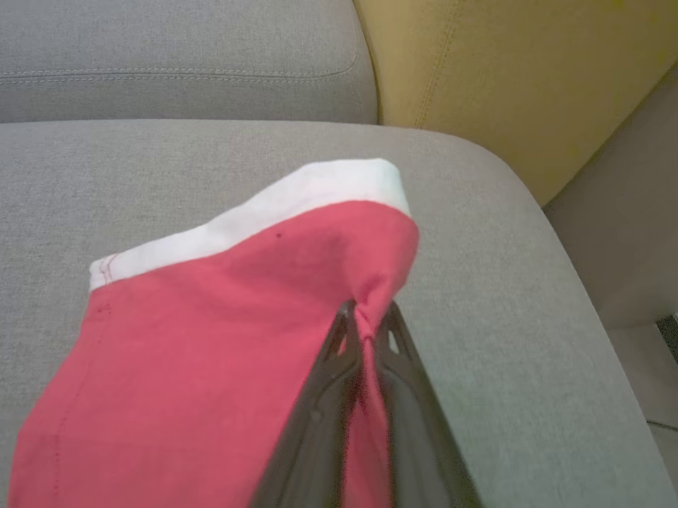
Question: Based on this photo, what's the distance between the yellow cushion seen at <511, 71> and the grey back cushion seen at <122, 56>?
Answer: 39.3 centimeters.

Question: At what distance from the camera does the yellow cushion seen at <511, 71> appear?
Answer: 33.6 centimeters.

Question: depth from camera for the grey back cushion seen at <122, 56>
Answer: 38.2 centimeters.

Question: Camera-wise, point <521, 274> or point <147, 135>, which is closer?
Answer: Point <521, 274>.

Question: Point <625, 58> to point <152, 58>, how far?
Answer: 47.9 centimeters.

